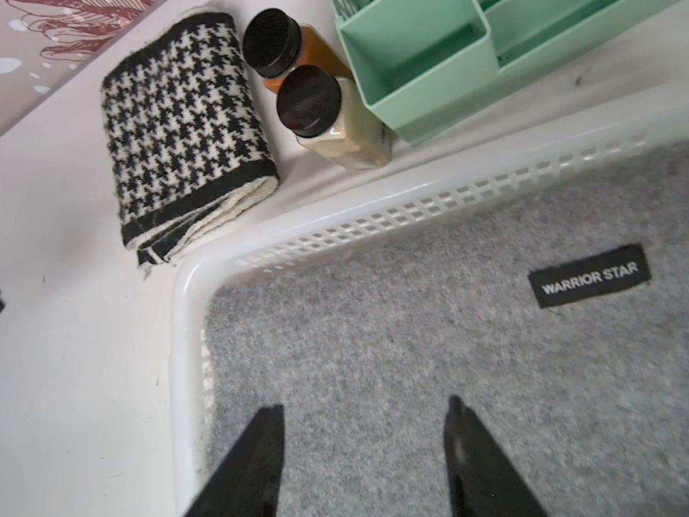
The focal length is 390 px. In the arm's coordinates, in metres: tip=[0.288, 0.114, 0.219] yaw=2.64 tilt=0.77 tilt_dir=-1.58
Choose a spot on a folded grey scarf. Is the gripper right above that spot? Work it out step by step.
Folded grey scarf: pixel (465, 341)
Where the gripper would land: (462, 352)
Offset right in the picture ≈ 0.002 m
Offset up in the picture ≈ 0.005 m
Picture right, in the arm's axes = (cos(yaw), sin(yaw)) = (cos(2.64), sin(2.64)) = (-0.877, 0.481)
Picture up, in the arm's axes = (-sin(yaw), cos(yaw)) = (-0.481, -0.877)
Move = offset right × picture right + offset up × picture up = 0.002 × (-0.877, 0.481) + 0.005 × (-0.481, -0.877) = (-0.004, -0.003) m
New position = tip + move = (0.288, 0.114) + (-0.004, -0.003) = (0.284, 0.111) m
Distance to move = √((-0.004)² + (-0.003)²) = 0.005 m
Lined up (within 0.02 m)? 0.005 < 0.02, so yes
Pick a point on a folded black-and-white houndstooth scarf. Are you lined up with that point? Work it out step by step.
Folded black-and-white houndstooth scarf: pixel (187, 124)
Where the gripper would land: (462, 352)
Offset right in the picture ≈ -0.259 m
Offset up in the picture ≈ 0.175 m
Picture right, in the arm's axes = (cos(yaw), sin(yaw)) = (cos(2.64), sin(2.64)) = (-0.877, 0.481)
Picture up, in the arm's axes = (-sin(yaw), cos(yaw)) = (-0.481, -0.877)
Move = offset right × picture right + offset up × picture up = -0.259 × (-0.877, 0.481) + 0.175 × (-0.481, -0.877) = (0.143, -0.278) m
New position = tip + move = (0.288, 0.114) + (0.143, -0.278) = (0.431, -0.164) m
Distance to move = √(0.143² + (-0.278)²) = 0.313 m
Lined up (within 0.02 m)? 0.313 ≥ 0.02, so no
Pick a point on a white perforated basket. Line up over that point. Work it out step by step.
White perforated basket: pixel (187, 341)
Where the gripper would land: (462, 352)
Offset right in the picture ≈ -0.178 m
Offset up in the picture ≈ -0.003 m
Picture right, in the arm's axes = (cos(yaw), sin(yaw)) = (cos(2.64), sin(2.64)) = (-0.877, 0.481)
Picture up, in the arm's axes = (-sin(yaw), cos(yaw)) = (-0.481, -0.877)
Move = offset right × picture right + offset up × picture up = -0.178 × (-0.877, 0.481) + (-0.003) × (-0.481, -0.877) = (0.158, -0.083) m
New position = tip + move = (0.288, 0.114) + (0.158, -0.083) = (0.446, 0.031) m
Distance to move = √(0.158² + (-0.083)²) = 0.178 m
Lined up to begin with (within 0.02 m)? 0.178 ≥ 0.02, so no
